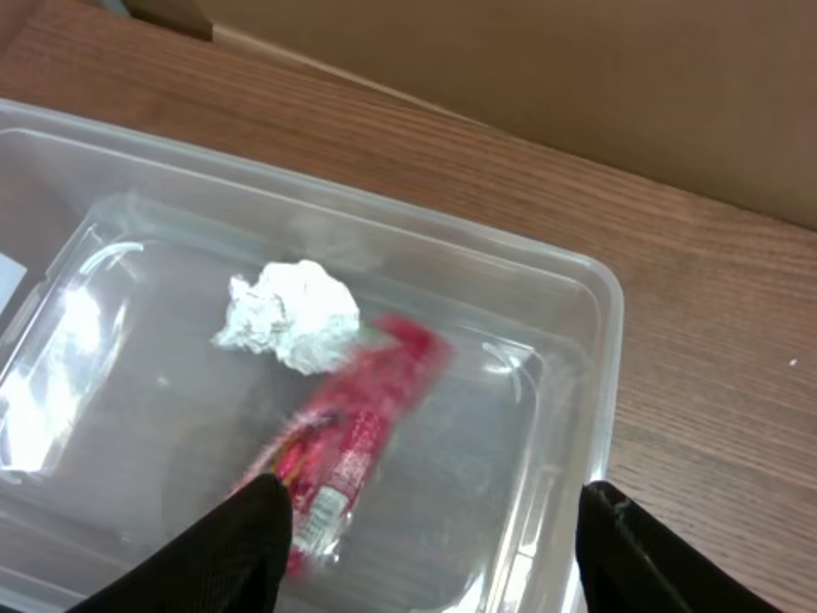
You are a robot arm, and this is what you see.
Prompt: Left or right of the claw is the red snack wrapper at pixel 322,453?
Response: For alignment with the red snack wrapper at pixel 322,453, the direction of travel is left.

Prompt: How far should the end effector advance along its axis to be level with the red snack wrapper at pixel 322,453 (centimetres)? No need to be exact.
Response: Depth-wise, along the approach, the red snack wrapper at pixel 322,453 lies in front of the fingers by 15 centimetres.

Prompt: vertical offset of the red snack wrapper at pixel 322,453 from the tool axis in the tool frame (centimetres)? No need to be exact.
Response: The up/down move of the end effector in its own frame that lines it up with the red snack wrapper at pixel 322,453 is 12 centimetres down.

